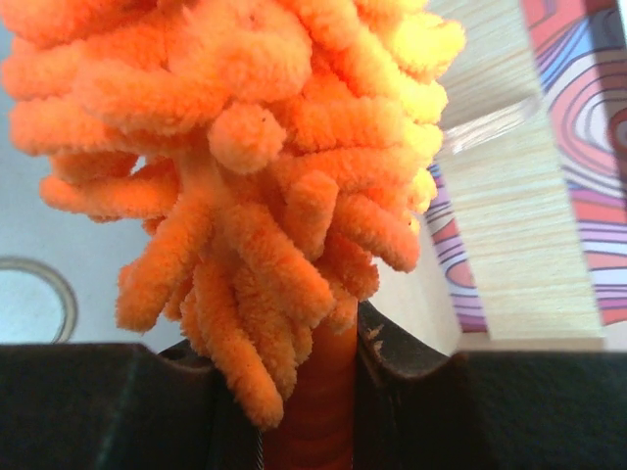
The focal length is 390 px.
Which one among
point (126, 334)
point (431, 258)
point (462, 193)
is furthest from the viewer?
point (126, 334)

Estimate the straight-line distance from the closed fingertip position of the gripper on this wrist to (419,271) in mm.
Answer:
195

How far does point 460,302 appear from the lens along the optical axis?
37.1 cm

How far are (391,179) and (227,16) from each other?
4.0 centimetres

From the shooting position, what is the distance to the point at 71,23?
0.207ft

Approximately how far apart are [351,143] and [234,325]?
40 mm

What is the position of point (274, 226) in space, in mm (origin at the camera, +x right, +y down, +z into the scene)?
(-7, -2, 73)

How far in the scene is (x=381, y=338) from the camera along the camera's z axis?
8.7 centimetres

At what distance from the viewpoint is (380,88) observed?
2.81 inches

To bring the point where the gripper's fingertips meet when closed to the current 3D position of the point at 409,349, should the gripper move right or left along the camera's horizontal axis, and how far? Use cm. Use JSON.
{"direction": "right", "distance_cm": 2.1}

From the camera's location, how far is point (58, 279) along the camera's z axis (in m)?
0.33

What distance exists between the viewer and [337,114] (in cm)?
7.0

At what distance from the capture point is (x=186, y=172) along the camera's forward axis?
72mm

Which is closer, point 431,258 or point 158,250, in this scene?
point 158,250

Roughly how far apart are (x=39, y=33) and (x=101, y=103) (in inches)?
0.77

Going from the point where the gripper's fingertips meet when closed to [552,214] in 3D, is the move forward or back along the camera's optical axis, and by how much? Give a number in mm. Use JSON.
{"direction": "forward", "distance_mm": 132}

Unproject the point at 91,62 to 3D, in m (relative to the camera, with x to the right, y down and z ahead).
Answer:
(-0.035, -0.028, 0.062)

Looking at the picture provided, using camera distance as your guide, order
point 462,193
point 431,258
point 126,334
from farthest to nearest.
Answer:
point 126,334 → point 431,258 → point 462,193

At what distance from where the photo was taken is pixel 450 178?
31.4 centimetres

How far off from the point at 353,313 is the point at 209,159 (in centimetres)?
4.5

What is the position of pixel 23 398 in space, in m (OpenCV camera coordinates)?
(-0.024, 0.013, 0.032)

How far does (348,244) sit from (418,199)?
2.4cm

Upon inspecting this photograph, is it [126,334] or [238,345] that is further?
[126,334]

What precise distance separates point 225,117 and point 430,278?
305 millimetres

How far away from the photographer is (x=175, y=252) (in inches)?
2.76

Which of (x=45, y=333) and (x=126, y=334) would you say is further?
(x=126, y=334)

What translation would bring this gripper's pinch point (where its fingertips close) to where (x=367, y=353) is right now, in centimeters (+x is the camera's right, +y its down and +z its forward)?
(1.3, 0.6, -7.1)
